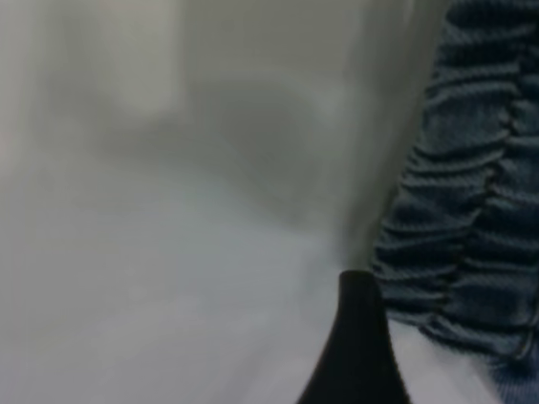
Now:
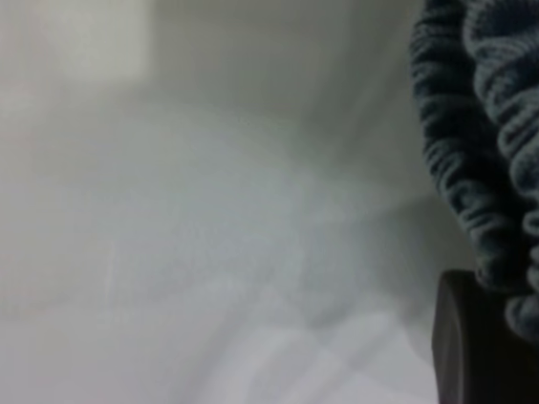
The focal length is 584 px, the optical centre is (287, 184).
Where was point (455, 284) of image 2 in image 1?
on the gripper
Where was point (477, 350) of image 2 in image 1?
on the gripper
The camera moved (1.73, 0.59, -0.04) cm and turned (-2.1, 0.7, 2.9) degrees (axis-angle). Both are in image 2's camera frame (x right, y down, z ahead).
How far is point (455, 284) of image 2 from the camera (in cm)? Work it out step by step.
Match in image 1: it moves with the camera, so can't triangulate
Depth ≈ 12.1 cm
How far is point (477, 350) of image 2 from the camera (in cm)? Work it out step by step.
Match in image 1: it moves with the camera, so can't triangulate
Depth ≈ 9.5 cm
